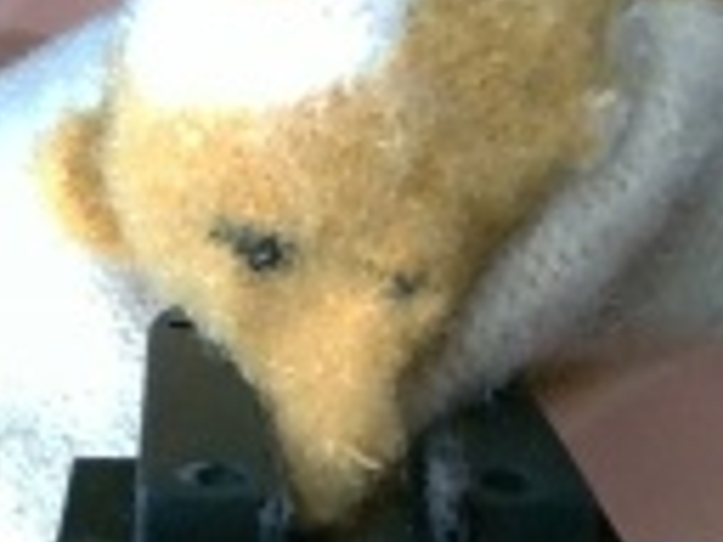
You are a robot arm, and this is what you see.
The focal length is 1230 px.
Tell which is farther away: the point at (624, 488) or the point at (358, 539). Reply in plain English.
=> Of the point at (624, 488) and the point at (358, 539), the one farther from the camera is the point at (624, 488).
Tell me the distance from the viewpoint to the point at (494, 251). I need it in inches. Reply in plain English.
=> The point at (494, 251) lies at roughly 4in from the camera.
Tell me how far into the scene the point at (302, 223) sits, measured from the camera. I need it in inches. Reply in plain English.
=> The depth at the point at (302, 223) is 3in.
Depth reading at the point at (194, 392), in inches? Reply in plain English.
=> The point at (194, 392) appears at a camera distance of 3in.
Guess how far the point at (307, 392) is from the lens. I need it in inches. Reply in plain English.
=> Along the camera's viewing axis, the point at (307, 392) is 4in out.
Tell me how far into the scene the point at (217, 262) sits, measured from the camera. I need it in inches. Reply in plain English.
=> Relative to the camera, the point at (217, 262) sits at a depth of 4in.
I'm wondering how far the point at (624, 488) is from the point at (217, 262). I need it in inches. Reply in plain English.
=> The direct distance between the point at (217, 262) and the point at (624, 488) works out to 5in.
